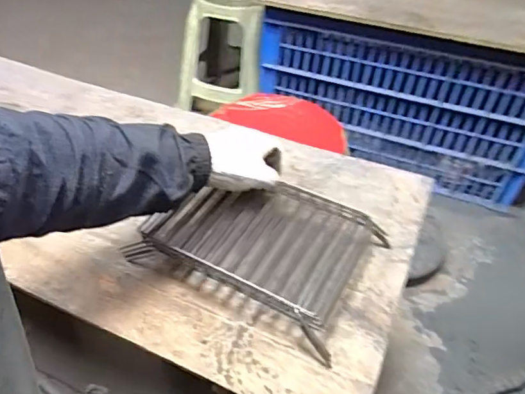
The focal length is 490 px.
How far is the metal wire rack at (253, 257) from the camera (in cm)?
65.6
